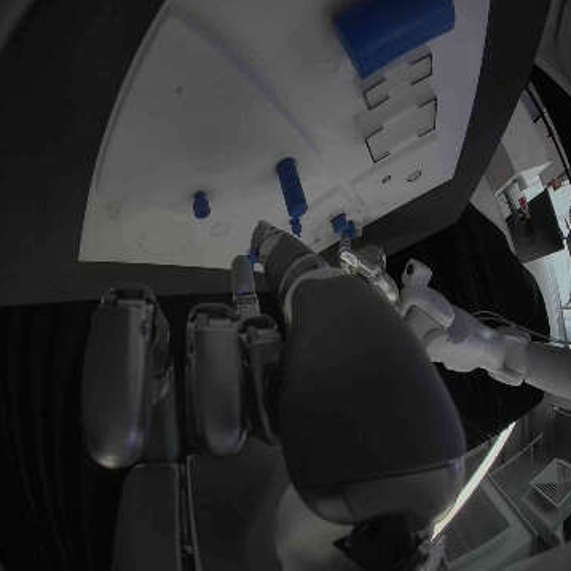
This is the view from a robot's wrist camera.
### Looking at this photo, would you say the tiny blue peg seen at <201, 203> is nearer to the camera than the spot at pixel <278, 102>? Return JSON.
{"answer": false}

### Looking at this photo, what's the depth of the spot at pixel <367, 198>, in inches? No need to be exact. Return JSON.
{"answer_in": 11}

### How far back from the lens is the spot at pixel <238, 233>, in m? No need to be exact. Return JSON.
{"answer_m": 0.26}

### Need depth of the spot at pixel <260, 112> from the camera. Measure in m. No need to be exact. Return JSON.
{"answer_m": 0.12}

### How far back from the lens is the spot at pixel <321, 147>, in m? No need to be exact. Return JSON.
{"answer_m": 0.18}

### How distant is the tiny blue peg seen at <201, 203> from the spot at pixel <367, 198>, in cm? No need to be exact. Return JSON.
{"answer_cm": 22}

